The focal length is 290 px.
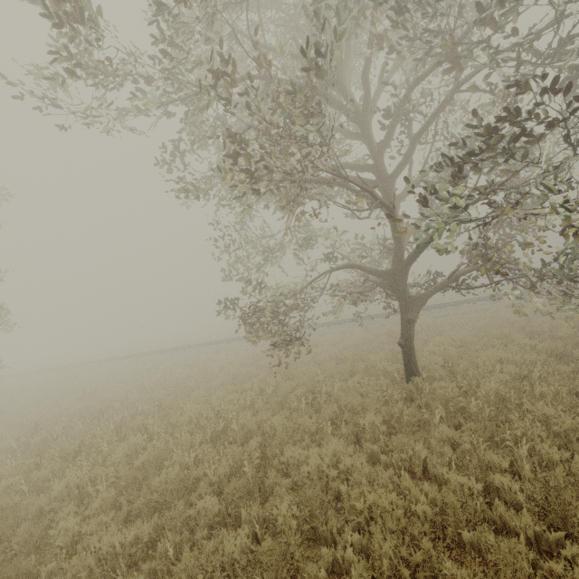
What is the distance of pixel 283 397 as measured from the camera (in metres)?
10.1

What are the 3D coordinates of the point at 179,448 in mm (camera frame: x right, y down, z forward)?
(-2501, 3612, 6586)

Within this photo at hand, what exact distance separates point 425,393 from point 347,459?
9.89 feet

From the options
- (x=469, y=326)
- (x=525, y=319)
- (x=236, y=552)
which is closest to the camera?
(x=236, y=552)

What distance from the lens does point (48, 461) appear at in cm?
733

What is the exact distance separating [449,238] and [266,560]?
18.5ft

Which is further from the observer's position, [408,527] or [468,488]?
[468,488]

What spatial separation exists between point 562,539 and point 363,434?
11.3 feet

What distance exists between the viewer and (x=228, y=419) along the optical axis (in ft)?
27.4

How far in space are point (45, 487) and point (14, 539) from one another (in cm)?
219

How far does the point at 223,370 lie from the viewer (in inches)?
599

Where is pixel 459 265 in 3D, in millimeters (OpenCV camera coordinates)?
(4916, -695, 8391)

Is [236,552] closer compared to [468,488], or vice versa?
[236,552]

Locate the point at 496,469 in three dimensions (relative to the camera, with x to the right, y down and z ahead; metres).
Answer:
(3.44, 2.99, 4.82)

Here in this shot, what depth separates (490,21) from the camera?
521 centimetres

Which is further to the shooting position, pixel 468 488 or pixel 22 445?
pixel 22 445

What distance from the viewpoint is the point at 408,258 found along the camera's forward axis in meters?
8.12

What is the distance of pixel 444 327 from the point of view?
603 inches

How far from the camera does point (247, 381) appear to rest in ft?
39.6

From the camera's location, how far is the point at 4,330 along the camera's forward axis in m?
13.6

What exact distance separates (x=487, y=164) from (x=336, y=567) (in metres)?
10.8

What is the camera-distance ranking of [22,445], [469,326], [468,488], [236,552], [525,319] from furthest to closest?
[469,326] > [525,319] > [22,445] > [468,488] > [236,552]

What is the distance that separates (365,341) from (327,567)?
12531 millimetres
